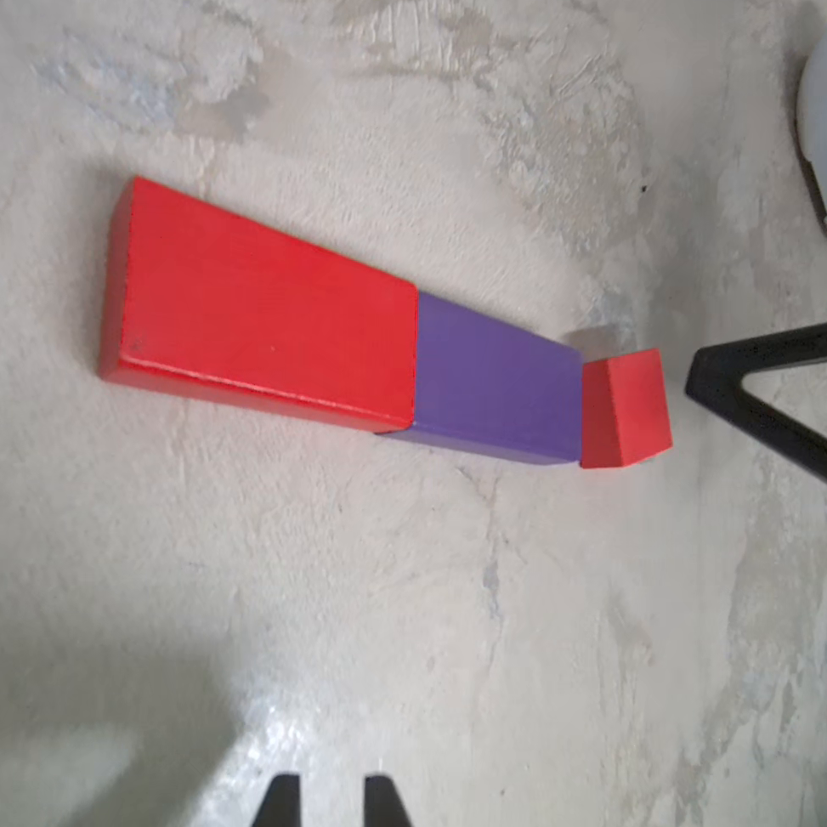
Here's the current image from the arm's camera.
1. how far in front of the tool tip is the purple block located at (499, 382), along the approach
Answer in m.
0.071 m
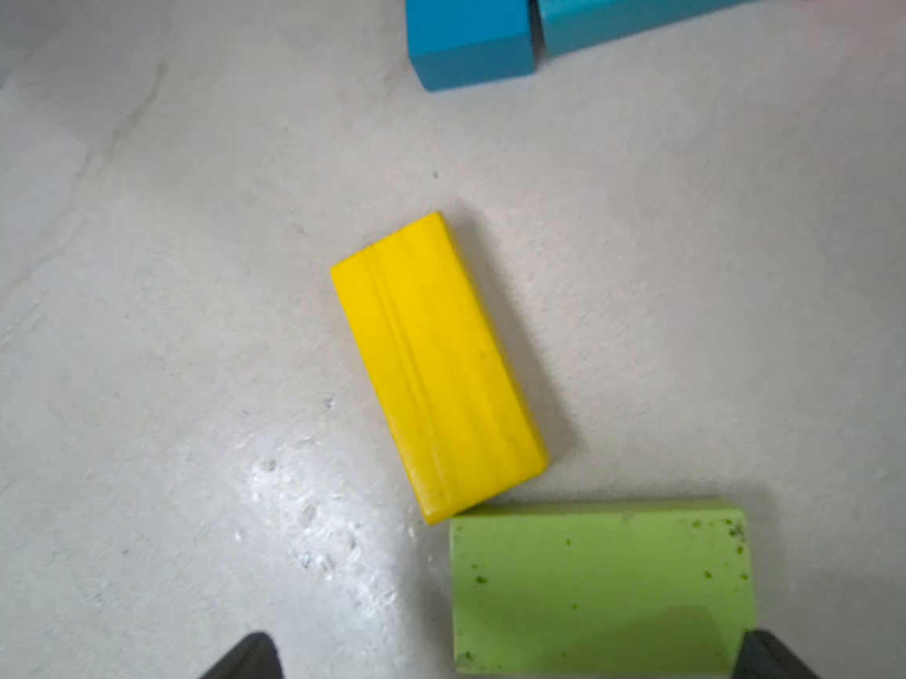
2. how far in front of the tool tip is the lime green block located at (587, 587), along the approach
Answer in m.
0.016 m
